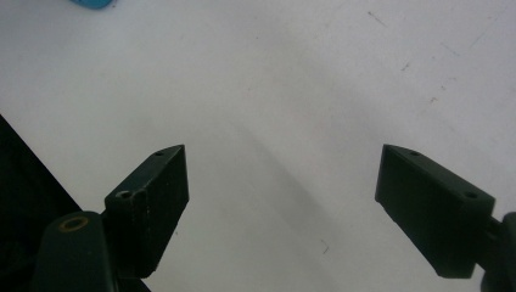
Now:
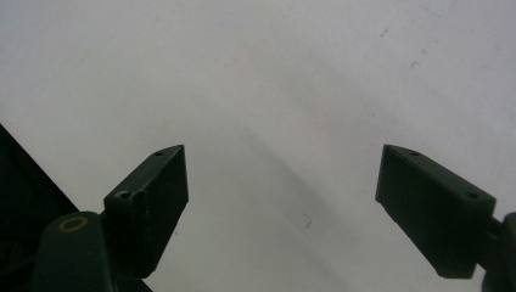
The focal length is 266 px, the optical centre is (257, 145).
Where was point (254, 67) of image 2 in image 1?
[278, 92]
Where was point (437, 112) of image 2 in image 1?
[453, 148]
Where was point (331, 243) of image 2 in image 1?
[347, 270]
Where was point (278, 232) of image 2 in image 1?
[295, 257]
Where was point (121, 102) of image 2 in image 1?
[141, 118]
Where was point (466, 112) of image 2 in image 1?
[481, 149]
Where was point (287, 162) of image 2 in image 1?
[307, 188]
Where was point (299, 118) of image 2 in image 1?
[320, 145]
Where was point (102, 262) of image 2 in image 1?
on the gripper
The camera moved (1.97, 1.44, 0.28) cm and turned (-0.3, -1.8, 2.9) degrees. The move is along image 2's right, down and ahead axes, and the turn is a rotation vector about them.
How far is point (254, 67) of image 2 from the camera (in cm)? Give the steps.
In image 1: (278, 92)
Lens distortion: small
With the camera's turn undone = (278, 92) rotated by (0.3, 1.8, -2.9) degrees = (284, 89)
Disparity in x = 284 − 254 = 30 px
Pixels from centre = 284 − 257 = 27 px
Depth = (focal length × move right − pixels from centre × move ahead) ÷ disparity = (266 × 1.97 − 27 × 0.28) ÷ 30 = (524.02 − 7.56) ÷ 30 = 516.46 ÷ 30 = 17.2 cm
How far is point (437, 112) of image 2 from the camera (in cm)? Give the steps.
In image 1: (453, 148)
Lens distortion: small
With the camera's turn undone = (453, 148) rotated by (0.3, 1.8, -2.9) degrees = (466, 136)
Disparity in x = 466 − 437 = 29 px
Pixels from centre = 466 − 257 = 209 px
Depth = (focal length × move right − pixels from centre × move ahead) ÷ disparity = (266 × 1.97 − 209 × 0.28) ÷ 29 = (524.02 − 58.52) ÷ 29 = 465.5 ÷ 29 = 16.1 cm
